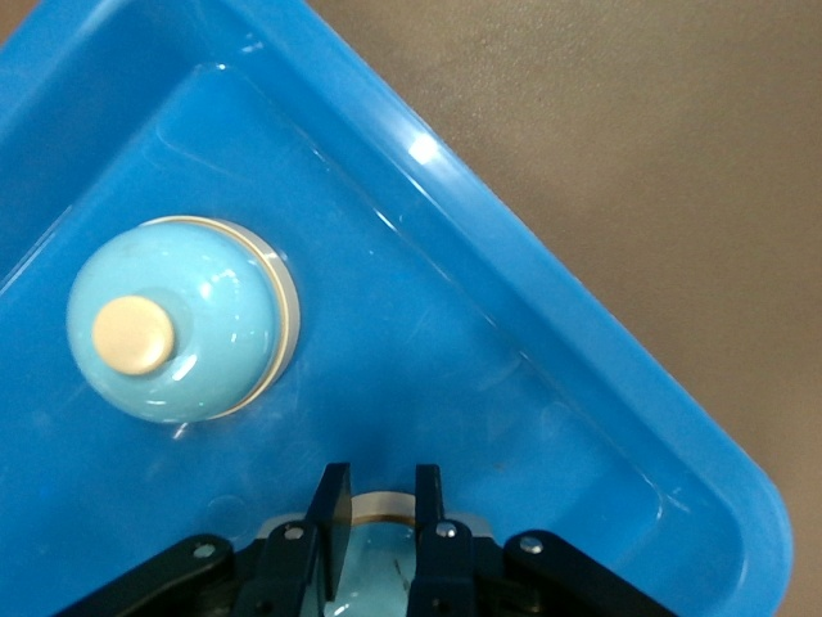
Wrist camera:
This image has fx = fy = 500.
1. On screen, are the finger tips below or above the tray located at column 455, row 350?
below
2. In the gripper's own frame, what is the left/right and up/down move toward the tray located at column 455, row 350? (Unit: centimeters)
right: 2.5; up: 4.5
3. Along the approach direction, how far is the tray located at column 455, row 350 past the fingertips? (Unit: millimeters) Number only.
10
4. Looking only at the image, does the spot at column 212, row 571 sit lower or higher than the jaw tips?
lower
